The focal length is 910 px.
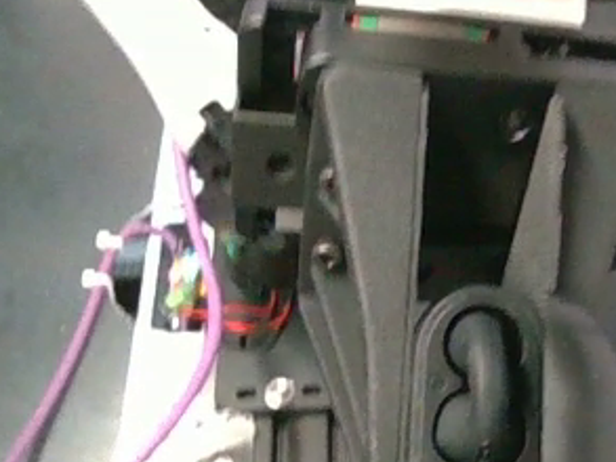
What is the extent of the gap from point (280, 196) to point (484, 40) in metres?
0.06

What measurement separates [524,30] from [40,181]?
477 mm

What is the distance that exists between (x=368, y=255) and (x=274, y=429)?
35.4 cm

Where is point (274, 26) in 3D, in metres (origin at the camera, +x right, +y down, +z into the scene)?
(-0.007, -0.044, 0.196)

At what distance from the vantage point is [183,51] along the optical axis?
42.2cm

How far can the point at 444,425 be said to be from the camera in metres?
0.16

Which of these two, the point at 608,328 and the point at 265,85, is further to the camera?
the point at 608,328

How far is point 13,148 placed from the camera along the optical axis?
63.5 cm

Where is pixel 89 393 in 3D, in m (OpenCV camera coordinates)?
(-0.116, 0.088, 0.529)

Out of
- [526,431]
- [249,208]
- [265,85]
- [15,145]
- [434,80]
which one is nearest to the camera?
[526,431]

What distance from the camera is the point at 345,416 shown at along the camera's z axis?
0.585 feet

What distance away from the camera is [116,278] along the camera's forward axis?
56.9 centimetres

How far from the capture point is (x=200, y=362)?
52.2 cm

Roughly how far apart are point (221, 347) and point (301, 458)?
7.9 cm

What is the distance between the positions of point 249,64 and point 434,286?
0.206 ft

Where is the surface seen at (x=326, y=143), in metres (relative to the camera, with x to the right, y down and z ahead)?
(0.004, -0.017, 0.179)

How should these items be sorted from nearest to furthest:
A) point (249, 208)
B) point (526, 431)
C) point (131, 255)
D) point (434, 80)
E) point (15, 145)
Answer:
point (526, 431), point (434, 80), point (249, 208), point (131, 255), point (15, 145)

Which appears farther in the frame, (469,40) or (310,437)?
(310,437)

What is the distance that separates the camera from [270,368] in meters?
0.52

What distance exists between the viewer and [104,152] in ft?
2.06

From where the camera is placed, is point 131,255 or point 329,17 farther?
point 131,255

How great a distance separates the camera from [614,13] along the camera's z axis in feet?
2.25

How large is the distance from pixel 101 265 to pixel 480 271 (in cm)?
40.2
